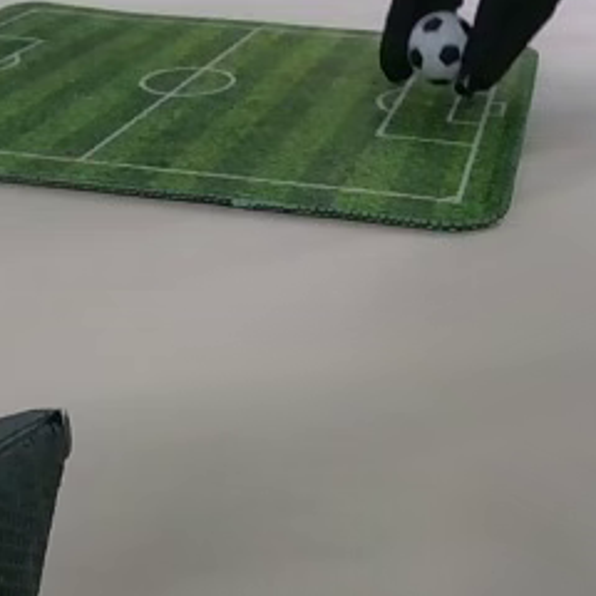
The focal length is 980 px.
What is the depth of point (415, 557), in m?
0.144
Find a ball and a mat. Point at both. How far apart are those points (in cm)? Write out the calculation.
Ball: pixel (438, 43), depth ~ 31.9 cm
Mat: pixel (135, 103), depth ~ 31.8 cm
Difference in the image plane ~ 10.1 cm
Depth difference = 31.9 - 31.8 = 0.1 cm
Straight-line distance = sqrt(difference in the image plane**2 + depth difference**2) = sqrt(10.1**2 + 0.1**2) = 10.1 cm
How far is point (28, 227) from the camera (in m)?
0.242
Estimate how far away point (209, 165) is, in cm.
27.3
